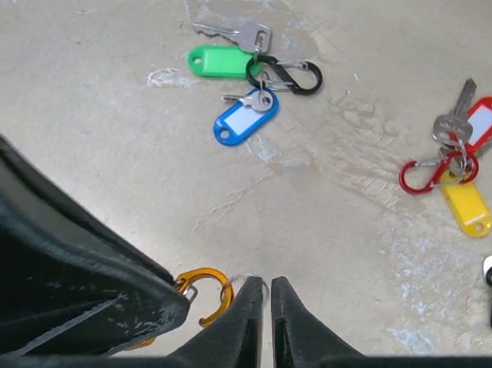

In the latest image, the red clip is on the right.
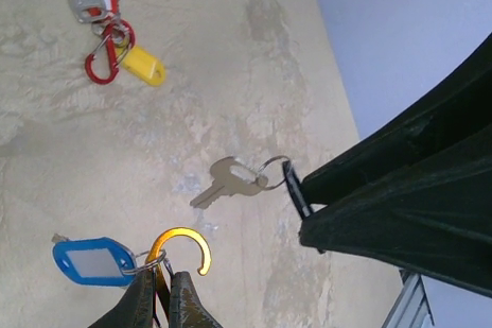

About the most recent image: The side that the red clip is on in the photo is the left.
